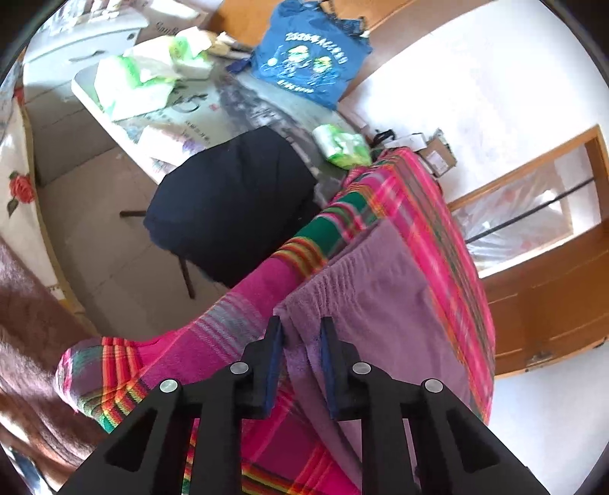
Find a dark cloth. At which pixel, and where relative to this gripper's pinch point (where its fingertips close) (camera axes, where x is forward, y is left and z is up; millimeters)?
[236, 198], offset (130, 79, 109)

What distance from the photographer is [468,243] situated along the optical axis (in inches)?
61.94

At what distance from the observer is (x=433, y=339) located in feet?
0.71

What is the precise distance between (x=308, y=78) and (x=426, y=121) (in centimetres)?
100.8

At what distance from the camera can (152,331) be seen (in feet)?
2.14

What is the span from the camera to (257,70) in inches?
16.66

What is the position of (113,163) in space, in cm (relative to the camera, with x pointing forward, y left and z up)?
(69.4, 82.3, 42.4)

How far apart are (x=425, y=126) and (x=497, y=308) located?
1.32 m

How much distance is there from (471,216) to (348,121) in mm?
1168

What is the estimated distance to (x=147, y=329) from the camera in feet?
2.11

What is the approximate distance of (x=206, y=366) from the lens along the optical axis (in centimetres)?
10.1

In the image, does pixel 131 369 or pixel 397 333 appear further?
pixel 397 333

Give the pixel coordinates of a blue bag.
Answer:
(308,57)

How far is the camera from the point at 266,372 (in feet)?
0.26

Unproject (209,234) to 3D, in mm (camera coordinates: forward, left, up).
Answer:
(238, 102, 30)

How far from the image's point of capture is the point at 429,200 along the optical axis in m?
0.45

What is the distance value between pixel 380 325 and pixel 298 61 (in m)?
0.57

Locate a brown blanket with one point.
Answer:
(34, 343)

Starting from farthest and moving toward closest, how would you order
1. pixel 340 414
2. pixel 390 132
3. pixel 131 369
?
pixel 390 132 > pixel 131 369 > pixel 340 414

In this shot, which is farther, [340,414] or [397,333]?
[397,333]

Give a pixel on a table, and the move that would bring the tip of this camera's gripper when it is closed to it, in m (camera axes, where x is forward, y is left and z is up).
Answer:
(213, 103), offset (0.193, 0.159, 0.315)
